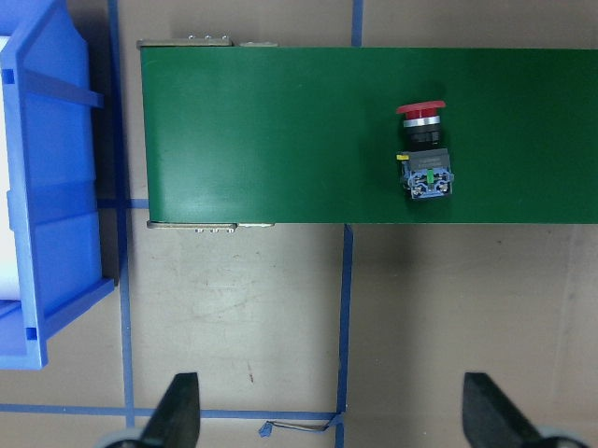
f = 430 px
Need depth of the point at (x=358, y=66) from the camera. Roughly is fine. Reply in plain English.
14 inches, roughly.
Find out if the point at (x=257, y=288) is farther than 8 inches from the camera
Yes.
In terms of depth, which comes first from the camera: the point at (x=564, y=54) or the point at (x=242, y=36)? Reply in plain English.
The point at (x=564, y=54) is in front.
